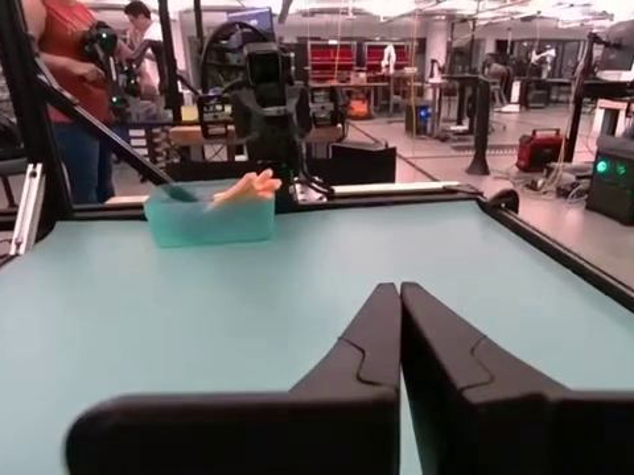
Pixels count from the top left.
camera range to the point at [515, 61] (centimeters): 429.3
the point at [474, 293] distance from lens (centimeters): 47.0
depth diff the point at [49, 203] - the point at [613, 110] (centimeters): -278.7
